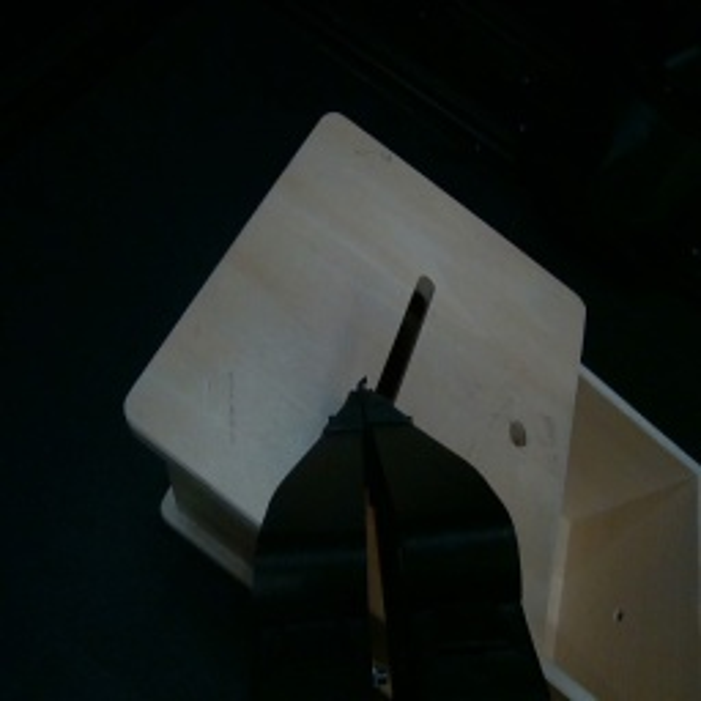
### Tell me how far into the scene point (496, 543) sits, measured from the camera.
That's 7.2cm.

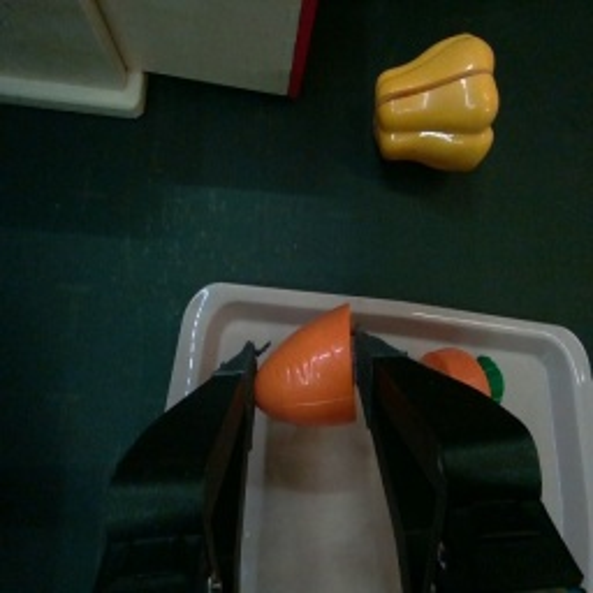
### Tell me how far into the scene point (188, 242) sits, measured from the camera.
That's 19.2cm.

